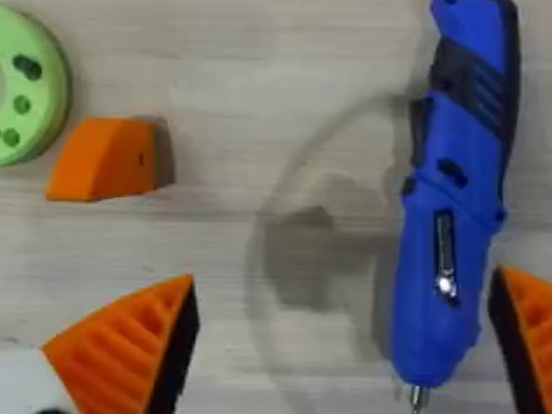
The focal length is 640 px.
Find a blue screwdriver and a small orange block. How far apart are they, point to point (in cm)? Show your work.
Blue screwdriver: at (463, 117), depth ≈ 31.6 cm
Small orange block: at (105, 159), depth ≈ 29.6 cm
Offset across the image ≈ 17.1 cm
Depth offset = 31.6 − 29.6 = 2.0 cm
Distance = √(offset across the image² + depth offset²) = √(17.1² + 2.0²) = 17.2 cm
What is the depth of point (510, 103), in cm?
31.9
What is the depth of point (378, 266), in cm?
36.7
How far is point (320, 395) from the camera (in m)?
0.381
